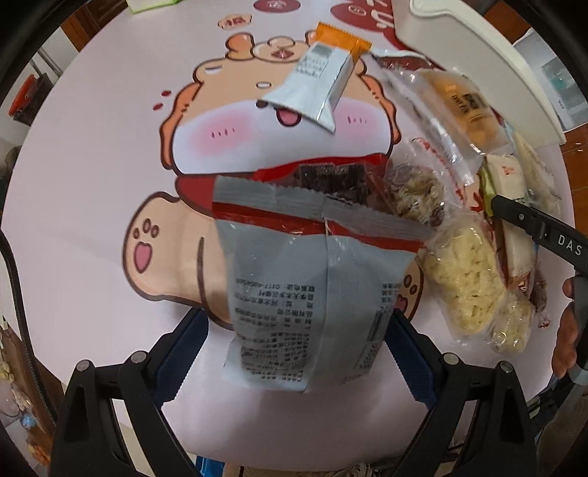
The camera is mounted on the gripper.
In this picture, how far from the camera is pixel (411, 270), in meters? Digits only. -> 0.140
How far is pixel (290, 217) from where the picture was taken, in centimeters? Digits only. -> 8.3
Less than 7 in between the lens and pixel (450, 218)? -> Yes
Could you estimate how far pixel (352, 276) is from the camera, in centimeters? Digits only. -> 7.8
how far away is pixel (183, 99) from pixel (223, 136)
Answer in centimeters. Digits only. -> 5.4
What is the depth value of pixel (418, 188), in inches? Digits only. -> 4.3
